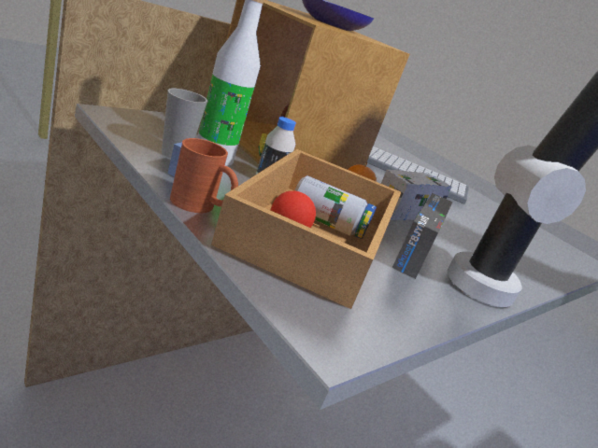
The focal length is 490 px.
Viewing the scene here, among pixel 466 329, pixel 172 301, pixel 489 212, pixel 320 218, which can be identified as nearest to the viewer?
pixel 466 329

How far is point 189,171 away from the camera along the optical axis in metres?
0.685

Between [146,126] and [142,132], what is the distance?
3.8cm

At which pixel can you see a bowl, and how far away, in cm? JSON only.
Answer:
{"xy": [336, 15], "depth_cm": 93.9}

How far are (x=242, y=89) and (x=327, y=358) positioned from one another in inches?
20.33

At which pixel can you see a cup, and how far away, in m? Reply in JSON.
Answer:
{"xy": [181, 118], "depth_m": 0.825}

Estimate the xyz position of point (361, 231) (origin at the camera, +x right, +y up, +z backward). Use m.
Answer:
(0.098, -0.012, -0.774)

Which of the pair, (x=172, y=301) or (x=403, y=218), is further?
(x=172, y=301)

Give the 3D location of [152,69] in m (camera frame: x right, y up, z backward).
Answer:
(-0.328, 0.347, -1.106)

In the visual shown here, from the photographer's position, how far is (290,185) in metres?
0.901

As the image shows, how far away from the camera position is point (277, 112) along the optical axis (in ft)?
4.071

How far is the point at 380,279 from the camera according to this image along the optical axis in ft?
2.332

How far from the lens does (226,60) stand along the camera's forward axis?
82.7cm

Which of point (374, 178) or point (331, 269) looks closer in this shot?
point (331, 269)

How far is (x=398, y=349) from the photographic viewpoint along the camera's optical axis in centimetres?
57.2

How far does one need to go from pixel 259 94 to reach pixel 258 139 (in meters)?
0.149

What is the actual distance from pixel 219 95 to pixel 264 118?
385mm

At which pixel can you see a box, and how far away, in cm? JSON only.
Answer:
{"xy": [421, 235], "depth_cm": 72.3}

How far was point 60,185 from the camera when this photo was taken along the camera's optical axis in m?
1.116

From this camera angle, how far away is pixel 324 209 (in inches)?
30.54
